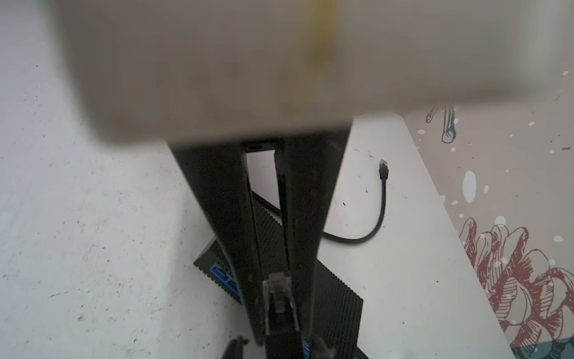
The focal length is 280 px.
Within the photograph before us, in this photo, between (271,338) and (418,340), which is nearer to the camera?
(271,338)

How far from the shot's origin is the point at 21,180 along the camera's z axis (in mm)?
171

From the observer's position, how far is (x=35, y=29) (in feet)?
0.777

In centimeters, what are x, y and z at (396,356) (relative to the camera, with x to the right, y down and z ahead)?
(11.1, 16.9, 28.7)

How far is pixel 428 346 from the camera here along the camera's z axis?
32.5cm

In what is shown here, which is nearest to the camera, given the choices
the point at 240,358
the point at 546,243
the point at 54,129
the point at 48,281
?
the point at 240,358

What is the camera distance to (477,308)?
1.462 ft

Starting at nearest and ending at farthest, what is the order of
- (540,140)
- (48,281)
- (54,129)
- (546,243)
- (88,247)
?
(48,281)
(88,247)
(54,129)
(546,243)
(540,140)

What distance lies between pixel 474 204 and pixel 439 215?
104 millimetres

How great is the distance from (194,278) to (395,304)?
0.792ft

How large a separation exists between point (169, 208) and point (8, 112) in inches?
4.82

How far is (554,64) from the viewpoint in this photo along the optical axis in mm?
570

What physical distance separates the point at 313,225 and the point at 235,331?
147mm

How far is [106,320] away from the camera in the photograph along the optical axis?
160 millimetres

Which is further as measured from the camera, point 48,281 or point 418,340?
point 418,340

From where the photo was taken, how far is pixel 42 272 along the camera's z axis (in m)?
0.154

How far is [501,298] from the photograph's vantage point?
51.1cm

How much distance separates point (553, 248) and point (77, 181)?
0.664 m

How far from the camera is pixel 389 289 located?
0.338 metres

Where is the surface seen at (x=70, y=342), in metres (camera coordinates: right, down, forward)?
(-0.117, 0.082, 0.145)

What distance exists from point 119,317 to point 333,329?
0.153 m

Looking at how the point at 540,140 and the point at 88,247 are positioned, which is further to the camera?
the point at 540,140

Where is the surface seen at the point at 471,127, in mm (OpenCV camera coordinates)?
(413, -109, 660)
